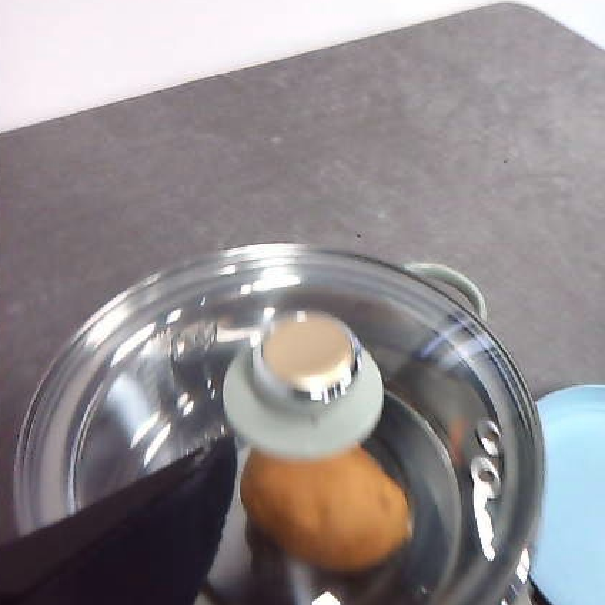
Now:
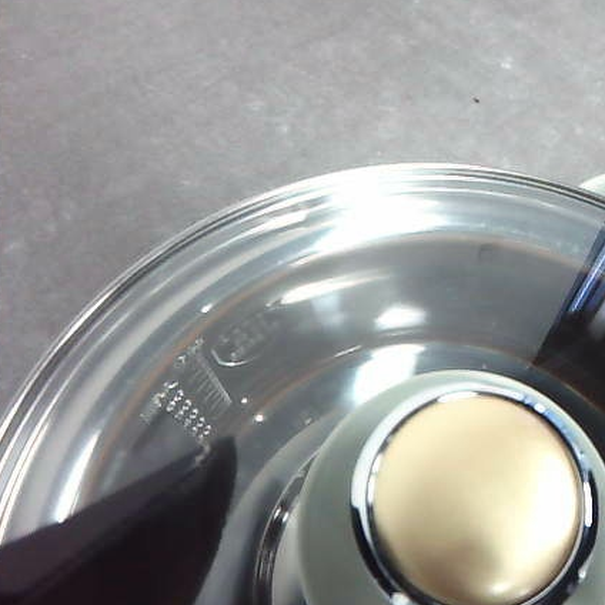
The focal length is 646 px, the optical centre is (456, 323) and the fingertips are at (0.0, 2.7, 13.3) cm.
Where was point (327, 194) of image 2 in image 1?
[252, 260]
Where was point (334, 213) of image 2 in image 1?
[254, 270]
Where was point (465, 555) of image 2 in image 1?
[298, 367]
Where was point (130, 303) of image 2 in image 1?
[129, 307]
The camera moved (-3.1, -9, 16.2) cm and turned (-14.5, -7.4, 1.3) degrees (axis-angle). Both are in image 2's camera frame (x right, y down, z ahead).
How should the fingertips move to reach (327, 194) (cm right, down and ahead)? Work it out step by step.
In image 1: (252, 260)
Lens distortion: small
With the camera's turn undone = (252, 260) rotated by (14.5, 7.4, -1.3) degrees = (329, 96)
Parallax in y = 96 − 194 = -98 px
Pixels from centre = 96 − 323 = -227 px
Depth = (focal length × move down − pixels from centre × move ahead) / parallax = (646 × (-9) − (-227) × 16.2) / (-98) = (-5814 − (-3677.4)) / (-98) = -2136.6 / (-98) = 21.8 cm
Right of the camera = (x − centre x) × depth / focal length = (327 − 456) × 21.8 / 646 = -4.4 cm
Down from the camera = (y − centre y) × depth / focal length = (194 − 323) × 21.8 / 646 = -4.4 cm
From the fingertips = (right, down, depth) − fingertips = (-4.4, -4.4, 21.8) − (0.0, 2.7, 13.3) = (-4.4, -7.1, 8.5) cm
Between the fingers? no
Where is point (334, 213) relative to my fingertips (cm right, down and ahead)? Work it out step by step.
In image 1: (254, 270)
Lens distortion: small
With the camera's turn undone = (254, 270) rotated by (14.5, 7.4, -1.3) degrees = (332, 106)
Parallax in y = 106 − 213 = -107 px
Pixels from centre = 106 − 323 = -217 px
Depth = (focal length × move down − pixels from centre × move ahead) / parallax = (646 × (-9) − (-217) × 16.2) / (-107) = (-5814 − (-3515.4)) / (-107) = -2298.6 / (-107) = 21.5 cm
Right of the camera = (x − centre x) × depth / focal length = (334 − 456) × 21.5 / 646 = -4.1 cm
Down from the camera = (y − centre y) × depth / focal length = (213 − 323) × 21.5 / 646 = -3.7 cm
From the fingertips = (right, down, depth) − fingertips = (-4.1, -3.7, 21.5) − (0.0, 2.7, 13.3) = (-4.1, -6.4, 8.2) cm
Between the fingers? no
